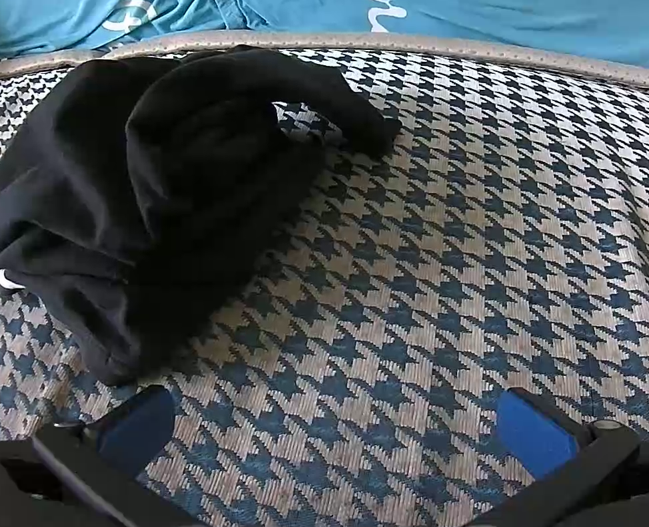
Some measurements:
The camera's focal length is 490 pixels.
Going by depth from the camera, is the spot at (406, 223) the nearer one relative to the spot at (554, 493)? no
Between the spot at (286, 513) and the spot at (506, 246), which is further from where the shot was taken? the spot at (506, 246)
What's the z-distance of the spot at (351, 128) from the camera? A rough figure will do. 294 mm
Please report the distance between the lens and the spot at (470, 179). A rough figure will do. 301 mm
